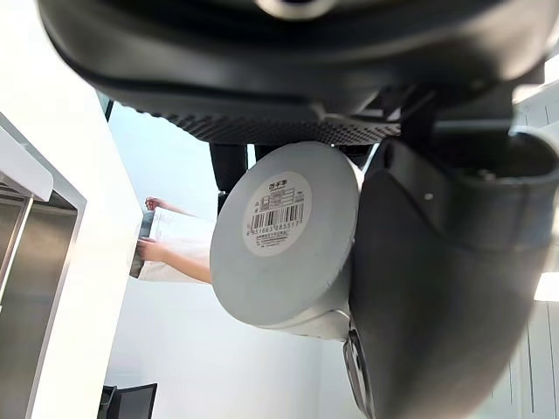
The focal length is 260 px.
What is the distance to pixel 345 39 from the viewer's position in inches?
1.63

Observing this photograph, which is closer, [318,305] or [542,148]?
[542,148]

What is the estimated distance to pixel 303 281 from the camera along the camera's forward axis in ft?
0.23

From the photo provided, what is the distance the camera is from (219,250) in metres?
0.10

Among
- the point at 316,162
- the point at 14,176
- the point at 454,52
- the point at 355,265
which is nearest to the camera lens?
the point at 454,52

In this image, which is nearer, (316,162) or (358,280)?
(358,280)

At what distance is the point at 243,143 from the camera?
4.12 inches

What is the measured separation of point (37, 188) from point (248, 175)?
301mm

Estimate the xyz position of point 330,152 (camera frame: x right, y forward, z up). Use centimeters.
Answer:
(1.2, 8.3, 2.2)

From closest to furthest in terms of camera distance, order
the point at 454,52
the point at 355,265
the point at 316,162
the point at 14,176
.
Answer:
the point at 454,52, the point at 355,265, the point at 316,162, the point at 14,176

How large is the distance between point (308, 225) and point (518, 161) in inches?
1.89

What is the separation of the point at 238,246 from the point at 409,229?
6.1 centimetres

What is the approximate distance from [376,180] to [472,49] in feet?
0.09

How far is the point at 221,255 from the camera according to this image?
0.320 feet

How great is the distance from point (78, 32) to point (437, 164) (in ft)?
0.21

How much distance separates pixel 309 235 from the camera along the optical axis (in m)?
0.07

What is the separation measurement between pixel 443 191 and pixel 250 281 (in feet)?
0.20

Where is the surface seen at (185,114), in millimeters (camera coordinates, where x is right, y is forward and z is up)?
(-24, 59, 24)

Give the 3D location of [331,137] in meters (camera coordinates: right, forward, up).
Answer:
(0.015, 0.095, 0.031)

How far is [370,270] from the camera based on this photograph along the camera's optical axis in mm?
58

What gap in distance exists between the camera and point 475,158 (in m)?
0.05

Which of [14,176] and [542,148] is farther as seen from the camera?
[14,176]

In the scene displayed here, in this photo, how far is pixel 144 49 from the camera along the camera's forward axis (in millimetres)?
43
